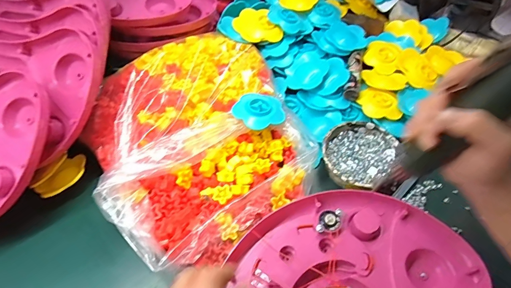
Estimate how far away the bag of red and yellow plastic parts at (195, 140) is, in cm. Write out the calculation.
Edge pixels: (100, 209), (279, 95)
Actual size ≈ 32.5 cm
Size in the image = √((279 - 100)² + (209 - 95)²) = 212 px
Focal length ≈ 330 px
Distance from the camera = focal length × actual size / size in the image = 330 × 32.5 / 212 = 50.6 cm
